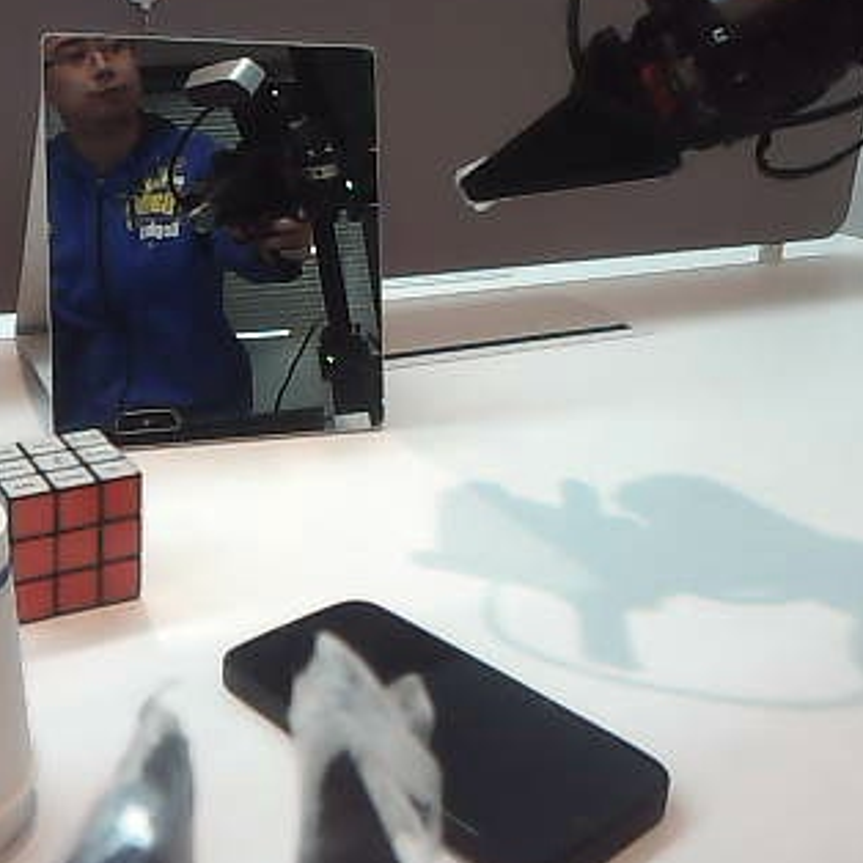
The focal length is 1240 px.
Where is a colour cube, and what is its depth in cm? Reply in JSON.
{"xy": [67, 487], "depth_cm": 50.9}
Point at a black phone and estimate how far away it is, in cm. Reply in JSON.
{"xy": [551, 795], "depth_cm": 41.2}
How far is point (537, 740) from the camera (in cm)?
44.1
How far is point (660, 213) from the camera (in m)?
1.156
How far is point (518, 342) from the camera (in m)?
0.933
